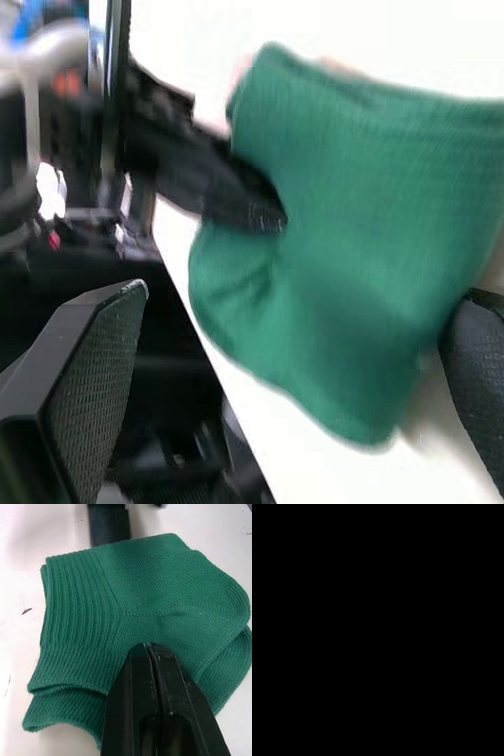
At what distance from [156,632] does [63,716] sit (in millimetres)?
54

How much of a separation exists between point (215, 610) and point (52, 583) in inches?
3.39

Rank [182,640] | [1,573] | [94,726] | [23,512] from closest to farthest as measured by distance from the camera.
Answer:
[94,726], [182,640], [1,573], [23,512]

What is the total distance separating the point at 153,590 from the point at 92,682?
0.058 metres

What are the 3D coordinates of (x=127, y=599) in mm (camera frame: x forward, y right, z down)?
(109, 1, -16)

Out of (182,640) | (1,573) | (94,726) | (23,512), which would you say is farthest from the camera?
(23,512)

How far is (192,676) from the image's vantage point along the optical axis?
3.32 inches

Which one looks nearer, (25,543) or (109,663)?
(109,663)

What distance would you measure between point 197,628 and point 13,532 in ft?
0.511

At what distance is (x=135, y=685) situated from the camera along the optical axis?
0.063 meters

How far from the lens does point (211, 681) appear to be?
86 millimetres

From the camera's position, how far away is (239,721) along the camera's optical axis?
0.292 feet

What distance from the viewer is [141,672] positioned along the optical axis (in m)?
0.069

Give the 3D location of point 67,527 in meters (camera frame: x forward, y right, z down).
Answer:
(0.154, -0.044, -0.076)

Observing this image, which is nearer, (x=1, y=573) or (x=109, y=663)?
(x=109, y=663)

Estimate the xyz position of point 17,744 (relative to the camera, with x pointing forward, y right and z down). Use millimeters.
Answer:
(89, -46, 49)

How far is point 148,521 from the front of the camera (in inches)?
5.99

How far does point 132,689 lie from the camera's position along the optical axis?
62 mm

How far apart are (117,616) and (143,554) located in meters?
0.047

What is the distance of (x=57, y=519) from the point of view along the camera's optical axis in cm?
16.1

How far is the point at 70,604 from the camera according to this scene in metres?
0.107

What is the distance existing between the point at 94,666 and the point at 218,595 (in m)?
0.071
